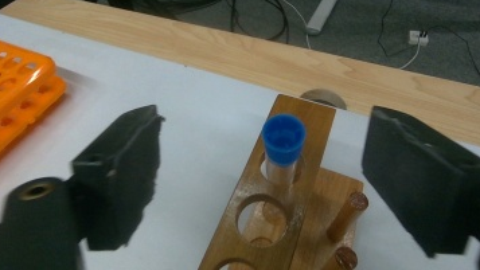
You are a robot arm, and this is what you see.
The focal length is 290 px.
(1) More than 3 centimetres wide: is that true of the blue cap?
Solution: nope
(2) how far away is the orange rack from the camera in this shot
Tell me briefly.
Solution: About 26.7 centimetres.
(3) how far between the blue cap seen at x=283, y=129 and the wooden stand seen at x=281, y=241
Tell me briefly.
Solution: Best guess: 5.0 centimetres.
